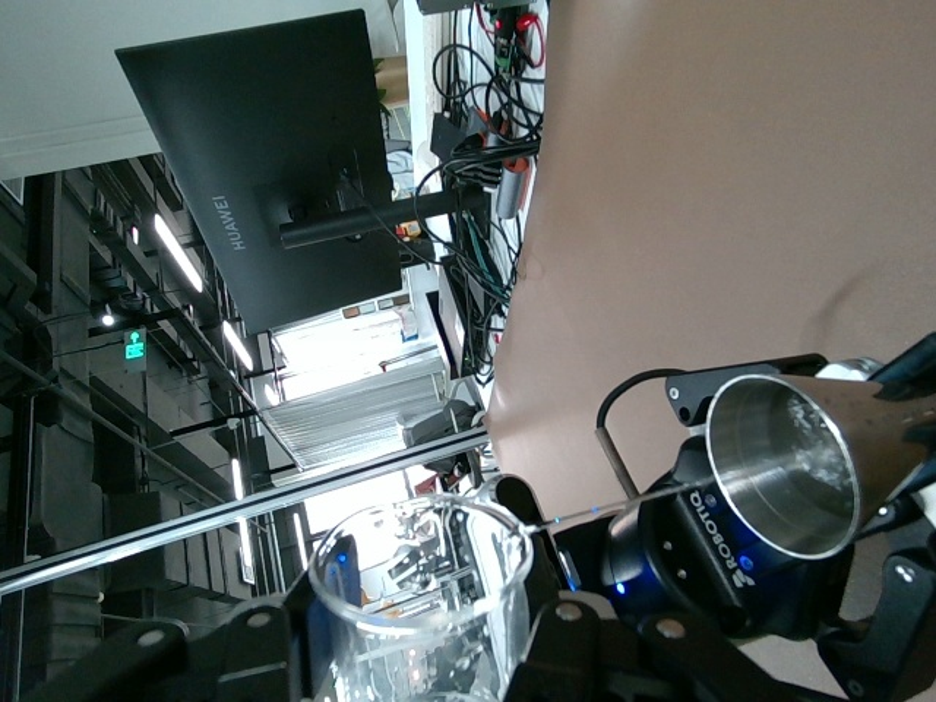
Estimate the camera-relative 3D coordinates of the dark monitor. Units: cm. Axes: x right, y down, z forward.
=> [-29.6, -33.8, 79.1]
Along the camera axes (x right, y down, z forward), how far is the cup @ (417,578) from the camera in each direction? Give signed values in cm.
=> [-1.5, 6.0, 15.1]
